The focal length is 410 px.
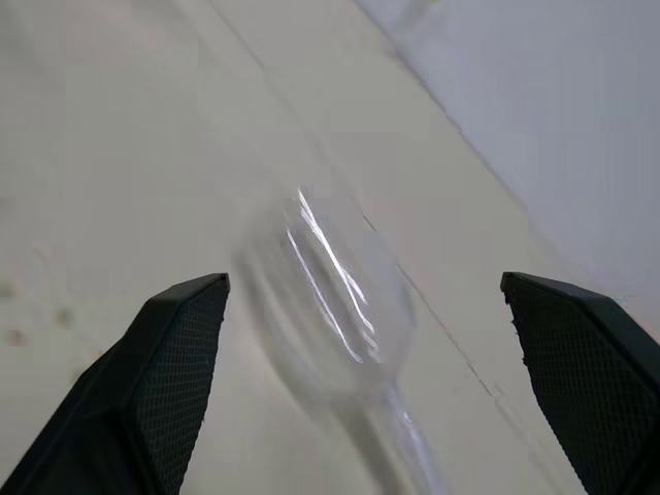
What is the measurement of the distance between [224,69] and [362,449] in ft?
1.019

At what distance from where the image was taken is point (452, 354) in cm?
31.1

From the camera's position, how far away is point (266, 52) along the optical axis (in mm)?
410

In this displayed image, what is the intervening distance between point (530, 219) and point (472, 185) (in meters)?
0.090

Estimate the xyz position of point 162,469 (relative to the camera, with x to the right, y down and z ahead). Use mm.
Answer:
(-26, 35, 64)

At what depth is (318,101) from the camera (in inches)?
16.37

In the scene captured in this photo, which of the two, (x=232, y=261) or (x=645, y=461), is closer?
(x=645, y=461)

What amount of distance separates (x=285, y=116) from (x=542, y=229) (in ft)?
1.207

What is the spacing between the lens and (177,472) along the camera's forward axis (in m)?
0.070

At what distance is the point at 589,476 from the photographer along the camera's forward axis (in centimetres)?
6.9

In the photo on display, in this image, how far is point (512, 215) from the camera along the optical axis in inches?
21.15

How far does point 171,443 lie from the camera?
0.068 metres

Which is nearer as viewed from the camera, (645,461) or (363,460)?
(645,461)

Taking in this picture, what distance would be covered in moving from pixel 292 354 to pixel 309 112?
0.831ft

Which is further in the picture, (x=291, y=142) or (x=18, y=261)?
(x=291, y=142)

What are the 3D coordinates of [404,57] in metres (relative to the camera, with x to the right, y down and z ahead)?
(0.116, -0.277, 0.584)

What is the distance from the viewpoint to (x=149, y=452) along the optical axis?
61mm

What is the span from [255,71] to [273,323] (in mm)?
256

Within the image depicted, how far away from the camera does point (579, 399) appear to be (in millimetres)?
72

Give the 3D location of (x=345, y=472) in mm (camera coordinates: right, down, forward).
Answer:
(11, 113, 204)

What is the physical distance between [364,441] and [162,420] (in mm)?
180

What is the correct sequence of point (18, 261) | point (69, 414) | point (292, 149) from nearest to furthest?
point (69, 414) < point (18, 261) < point (292, 149)

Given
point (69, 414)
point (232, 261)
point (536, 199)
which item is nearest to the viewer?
point (69, 414)
